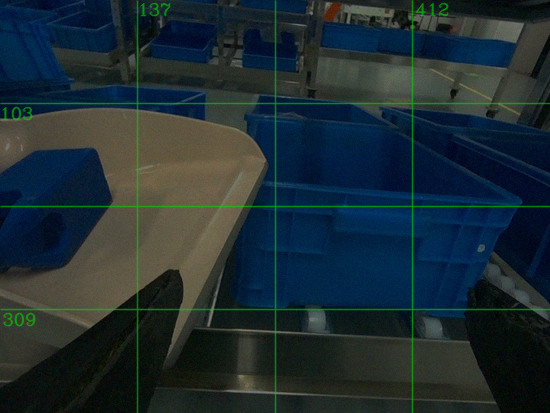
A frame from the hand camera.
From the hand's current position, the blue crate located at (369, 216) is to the right.
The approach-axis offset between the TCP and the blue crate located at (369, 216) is 0.238 m.
